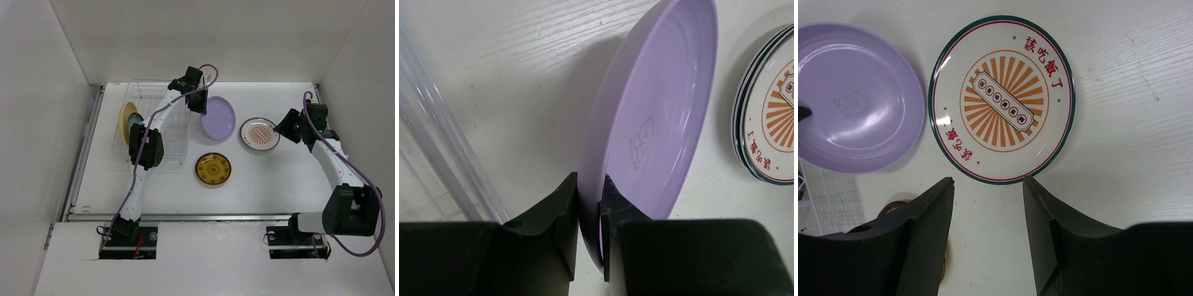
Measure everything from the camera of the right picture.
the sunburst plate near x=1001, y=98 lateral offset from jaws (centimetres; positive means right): 1.2
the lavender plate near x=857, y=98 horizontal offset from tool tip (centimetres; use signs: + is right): -18.7
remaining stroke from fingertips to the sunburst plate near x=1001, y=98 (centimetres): 13.6
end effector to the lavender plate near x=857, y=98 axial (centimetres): 18.9
